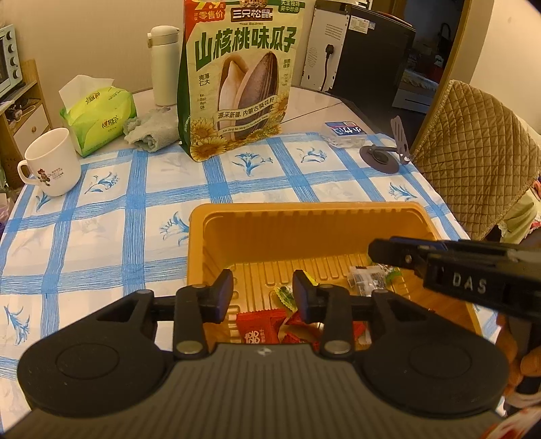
**Along the viewing direction, how far away is the spot at pixel (366, 312) in centimeters? Round it.**
Approx. 9 centimeters.

**Compare the spot at pixel (309, 362) with the spot at pixel (246, 186): which one is closer to the camera?**
The spot at pixel (309, 362).

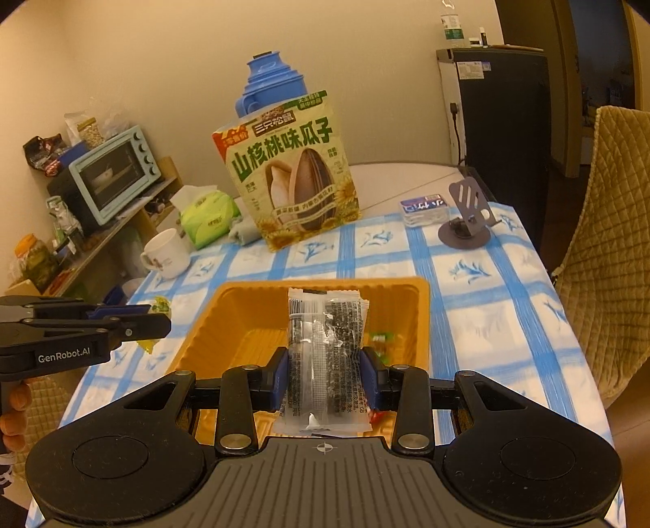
**Along the viewing direction, how far away is the spot at pixel (536, 210) in centimeters? Round it.**
Approx. 80 centimeters.

**Compare the spot at pixel (410, 180) with the spot at pixel (432, 347): which one is closer to the camera?**
The spot at pixel (432, 347).

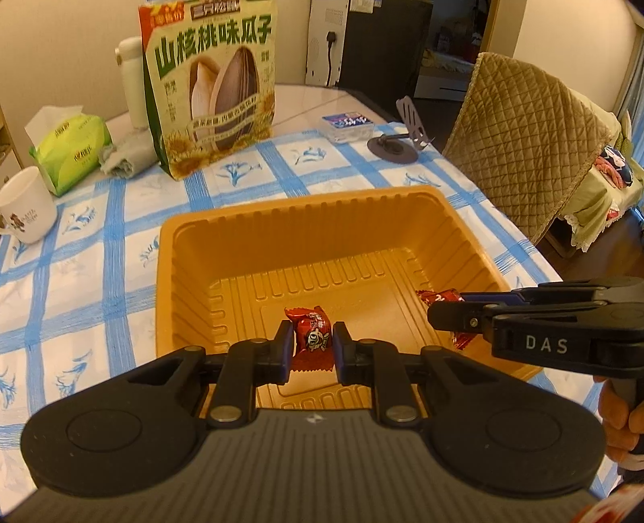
**Along the viewing direction, how far away is the spot at pixel (201, 95) in centimeters? Round it.**
Approx. 32 centimeters.

**Compare the spot at pixel (520, 215) with the spot at pixel (390, 157): which one is closer to the camera?**
The spot at pixel (390, 157).

